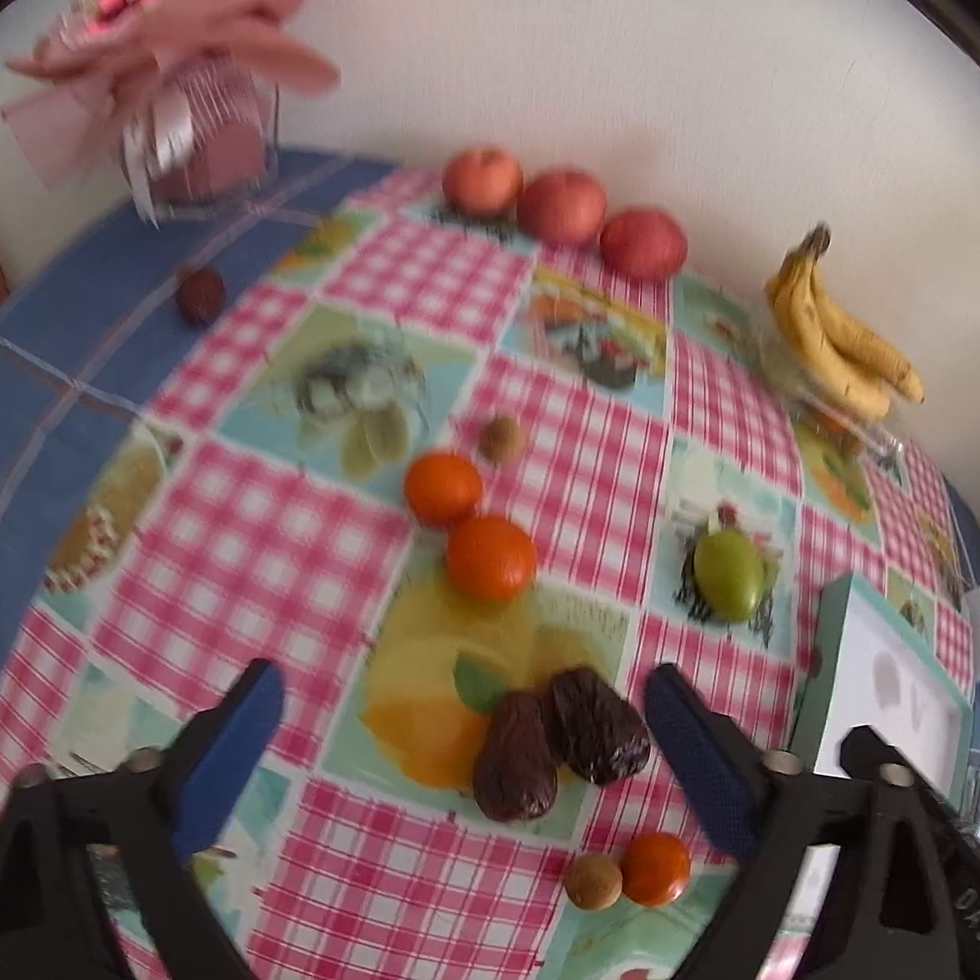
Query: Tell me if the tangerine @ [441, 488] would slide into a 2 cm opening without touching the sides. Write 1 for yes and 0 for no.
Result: 0
